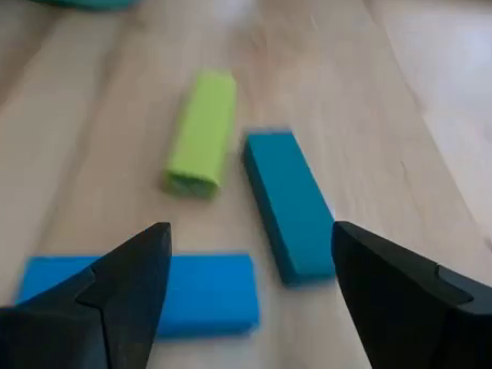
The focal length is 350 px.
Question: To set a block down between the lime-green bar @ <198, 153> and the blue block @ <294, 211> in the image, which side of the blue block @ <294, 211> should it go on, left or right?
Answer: Left

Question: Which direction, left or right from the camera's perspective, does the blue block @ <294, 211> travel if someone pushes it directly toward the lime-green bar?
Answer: Left

